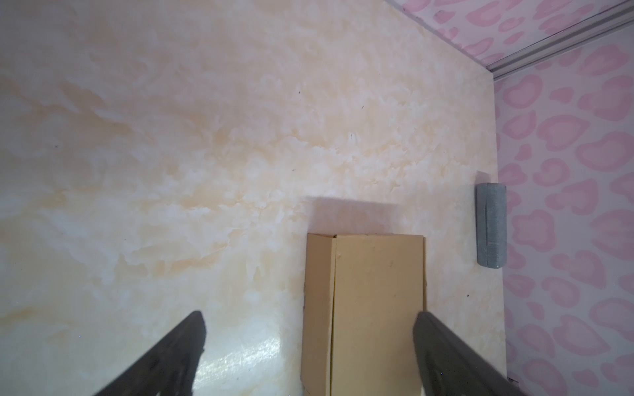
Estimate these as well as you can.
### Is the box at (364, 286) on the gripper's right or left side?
Right

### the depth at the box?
23.4 centimeters

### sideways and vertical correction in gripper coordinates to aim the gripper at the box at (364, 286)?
6.1 centimeters right / 9.5 centimeters down

